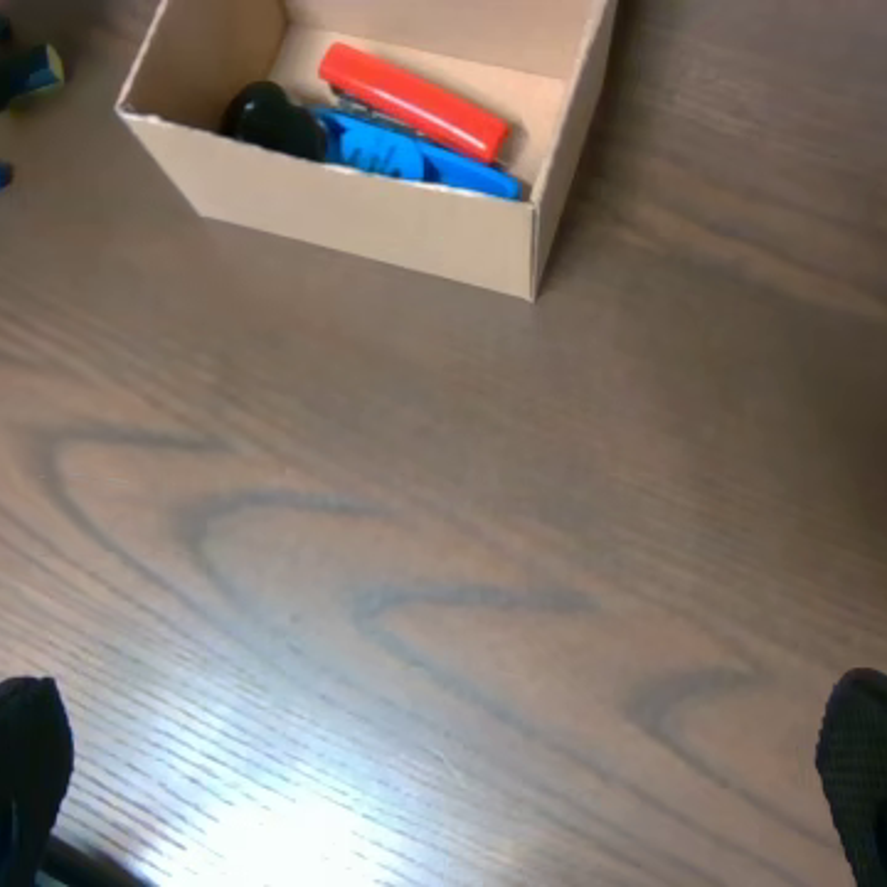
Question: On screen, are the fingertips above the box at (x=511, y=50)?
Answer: no

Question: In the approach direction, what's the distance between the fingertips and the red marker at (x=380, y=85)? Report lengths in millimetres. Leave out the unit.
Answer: 366

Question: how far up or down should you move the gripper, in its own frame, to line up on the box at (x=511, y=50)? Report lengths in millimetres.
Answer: 84 up

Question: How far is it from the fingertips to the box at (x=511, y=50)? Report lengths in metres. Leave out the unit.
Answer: 0.414

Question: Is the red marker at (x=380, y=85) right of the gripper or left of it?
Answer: left

